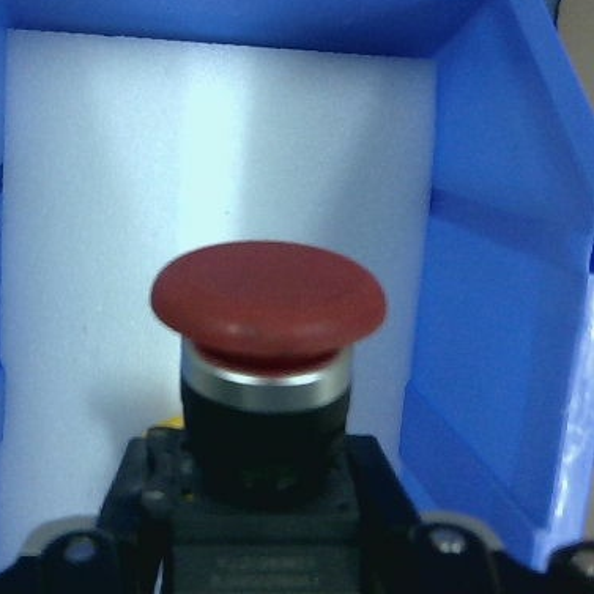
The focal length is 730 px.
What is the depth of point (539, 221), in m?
0.223
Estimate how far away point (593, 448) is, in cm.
20.5
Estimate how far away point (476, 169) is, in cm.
26.4
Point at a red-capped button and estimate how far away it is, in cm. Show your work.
Location: (271, 309)
Endpoints: (153, 308), (385, 308)
Size in the image = 385 − 153 = 232 px
Real size ≈ 4.0 cm
Distance = focal length × real size ÷ size in the image = 730 × 4.0 ÷ 232 = 12.6 cm
